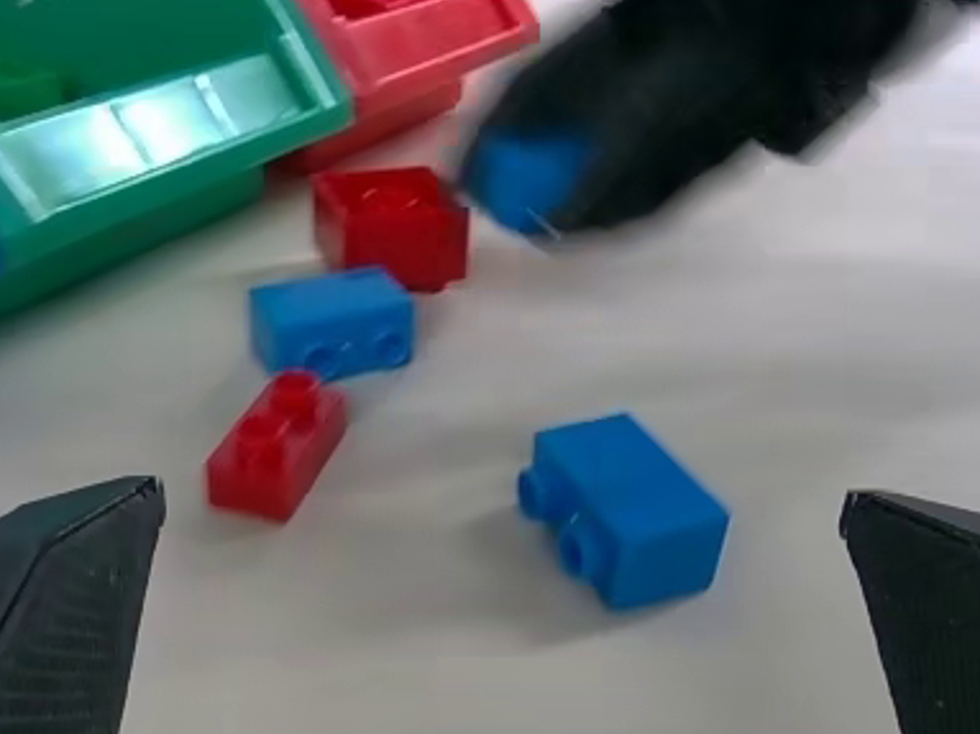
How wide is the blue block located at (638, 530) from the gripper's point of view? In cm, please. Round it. Approx. 3 cm.
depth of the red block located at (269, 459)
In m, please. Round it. Approx. 0.18 m.
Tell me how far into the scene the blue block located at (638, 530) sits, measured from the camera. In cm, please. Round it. Approx. 16 cm.
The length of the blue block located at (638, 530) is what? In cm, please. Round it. Approx. 4 cm.
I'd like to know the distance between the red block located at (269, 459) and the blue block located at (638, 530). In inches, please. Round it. Approx. 3 in.
